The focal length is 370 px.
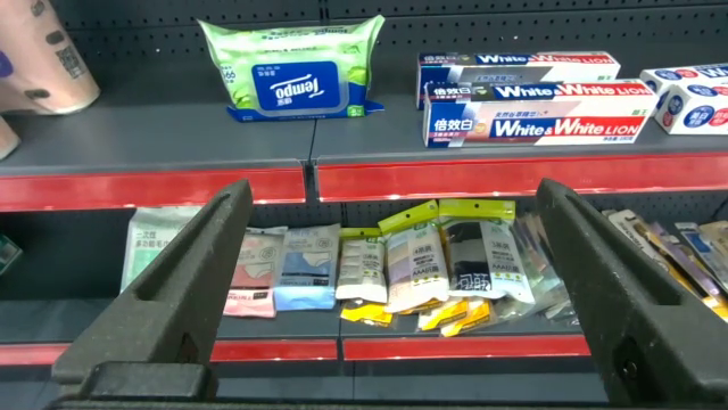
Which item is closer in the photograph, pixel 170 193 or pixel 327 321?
pixel 170 193

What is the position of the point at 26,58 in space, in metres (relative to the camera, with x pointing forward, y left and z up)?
(0.434, 0.396, 0.171)

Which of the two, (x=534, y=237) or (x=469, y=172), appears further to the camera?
(x=534, y=237)

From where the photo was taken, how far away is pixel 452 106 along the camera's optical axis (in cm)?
35.8

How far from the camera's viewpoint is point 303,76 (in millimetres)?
409

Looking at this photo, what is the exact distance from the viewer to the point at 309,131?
0.434m

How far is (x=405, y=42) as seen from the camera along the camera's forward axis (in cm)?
59.2

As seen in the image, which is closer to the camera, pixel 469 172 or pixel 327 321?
pixel 469 172

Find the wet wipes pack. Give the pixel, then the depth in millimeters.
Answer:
(292,68), 402 millimeters

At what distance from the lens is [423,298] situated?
663 mm

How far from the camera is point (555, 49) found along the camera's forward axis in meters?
0.591

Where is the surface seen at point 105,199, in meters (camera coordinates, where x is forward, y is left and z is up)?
(0.411, 0.289, 0.005)

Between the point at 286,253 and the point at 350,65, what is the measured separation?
0.468m

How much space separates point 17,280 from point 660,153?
1.170 meters

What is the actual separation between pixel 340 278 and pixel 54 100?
0.514 meters

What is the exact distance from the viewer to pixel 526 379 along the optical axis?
83.4 cm

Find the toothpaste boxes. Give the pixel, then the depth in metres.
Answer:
[523, 97], 0.359 metres

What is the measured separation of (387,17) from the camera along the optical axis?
0.566m

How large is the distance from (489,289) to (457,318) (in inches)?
3.07
